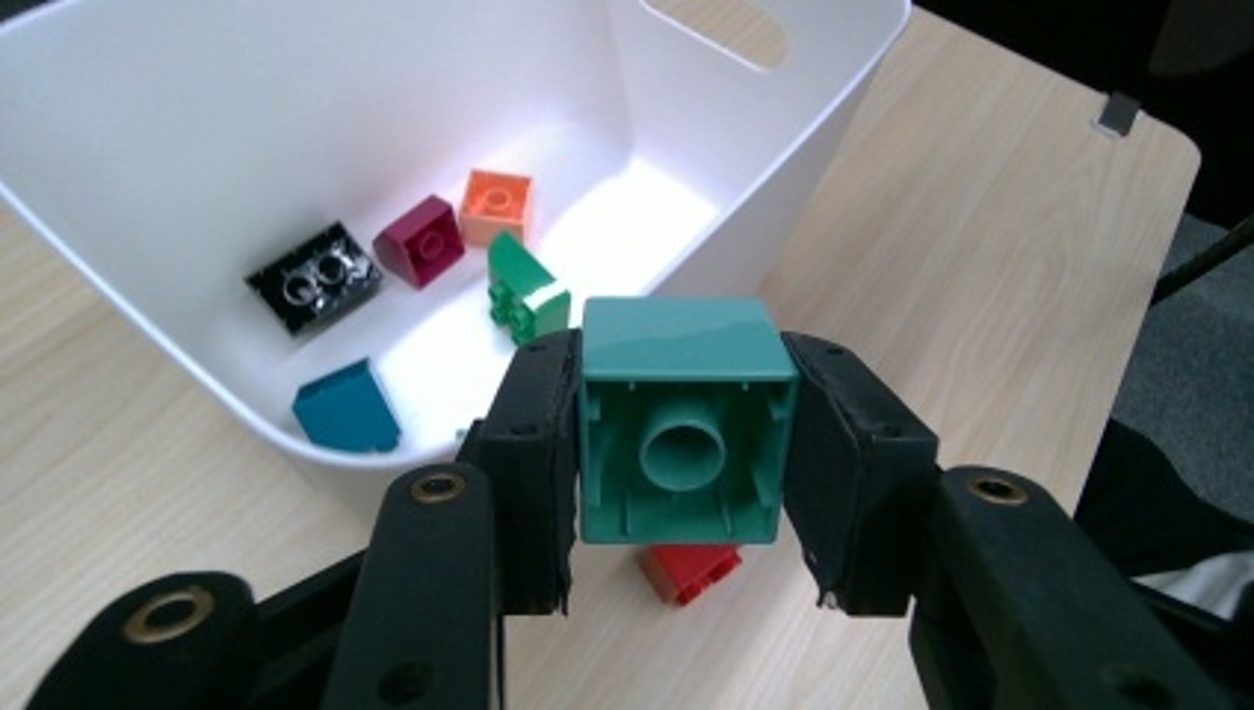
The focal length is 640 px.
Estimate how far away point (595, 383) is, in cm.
8.5
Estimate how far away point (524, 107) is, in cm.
35.4
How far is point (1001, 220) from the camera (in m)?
0.388
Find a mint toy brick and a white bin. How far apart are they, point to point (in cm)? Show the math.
Mint toy brick: pixel (690, 374), depth ≈ 7.9 cm
White bin: pixel (220, 125), depth ≈ 23.0 cm
Gap in the image plane ≈ 17.6 cm
Depth gap = 23.0 - 7.9 = 15.1 cm
Straight-line distance = √(gap in the image plane² + depth gap²) = √(17.6² + 15.1²) = 23.2 cm
